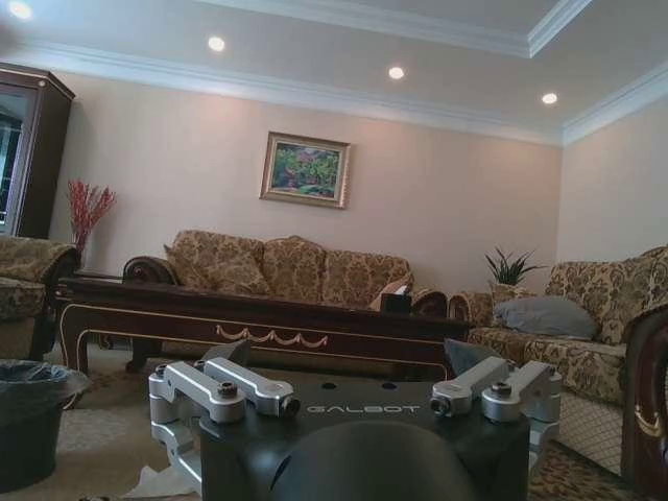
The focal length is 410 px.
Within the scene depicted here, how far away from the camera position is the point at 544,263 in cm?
391.9

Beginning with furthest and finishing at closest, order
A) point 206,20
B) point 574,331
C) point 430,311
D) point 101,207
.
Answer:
point 101,207 > point 206,20 > point 430,311 > point 574,331

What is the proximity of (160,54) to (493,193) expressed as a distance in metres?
3.361

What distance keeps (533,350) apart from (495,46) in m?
2.336

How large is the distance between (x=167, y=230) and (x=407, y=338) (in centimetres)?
268.5

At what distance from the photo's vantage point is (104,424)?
4.782 ft

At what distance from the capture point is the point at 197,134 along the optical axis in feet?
12.282

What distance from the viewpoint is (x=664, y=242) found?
2.828 meters

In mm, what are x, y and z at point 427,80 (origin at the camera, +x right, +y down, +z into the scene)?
(872, -1524, 3573)

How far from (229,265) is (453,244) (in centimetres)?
208.3

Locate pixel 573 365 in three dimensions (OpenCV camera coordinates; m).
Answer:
(0.961, 0.440, 1.585)

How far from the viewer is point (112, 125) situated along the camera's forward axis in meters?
3.669

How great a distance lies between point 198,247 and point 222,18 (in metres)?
1.772

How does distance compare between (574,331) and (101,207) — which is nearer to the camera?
(574,331)

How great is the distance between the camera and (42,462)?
1066 millimetres

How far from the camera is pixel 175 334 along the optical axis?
5.295ft

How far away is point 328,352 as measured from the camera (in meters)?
1.667

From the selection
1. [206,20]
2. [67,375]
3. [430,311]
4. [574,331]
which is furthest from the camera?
[206,20]

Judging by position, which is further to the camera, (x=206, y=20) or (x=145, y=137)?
(x=145, y=137)

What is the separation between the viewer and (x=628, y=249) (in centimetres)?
309.2

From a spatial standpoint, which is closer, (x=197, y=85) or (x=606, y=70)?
(x=606, y=70)

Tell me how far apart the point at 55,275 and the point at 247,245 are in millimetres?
1479

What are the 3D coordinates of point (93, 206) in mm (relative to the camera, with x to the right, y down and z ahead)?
(-2030, -413, 3505)
